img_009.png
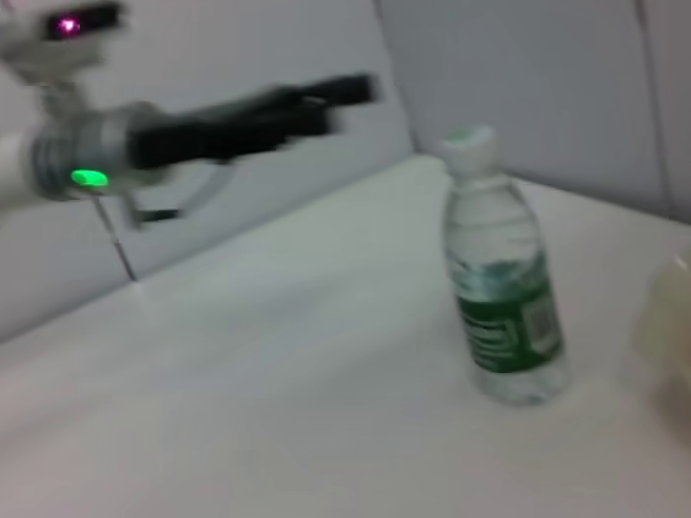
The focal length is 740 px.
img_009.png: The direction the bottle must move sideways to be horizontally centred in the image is left.
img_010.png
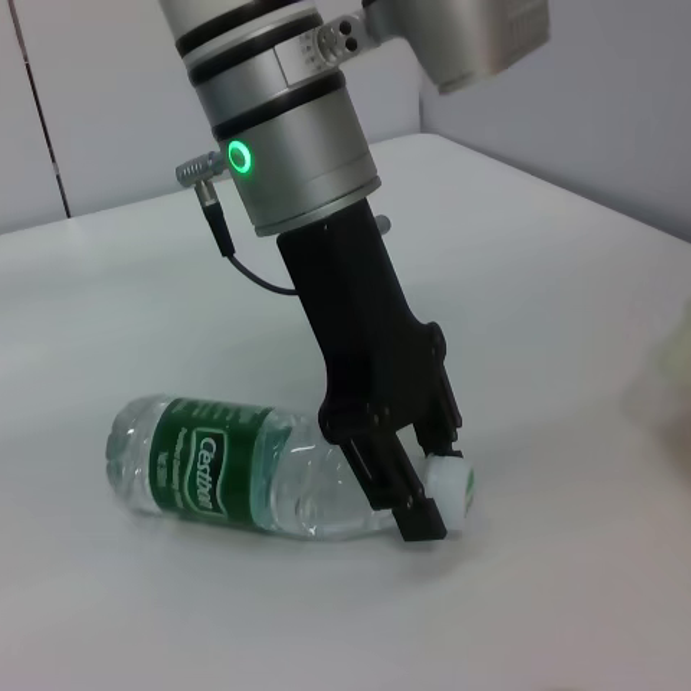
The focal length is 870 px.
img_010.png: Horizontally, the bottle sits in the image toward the left.
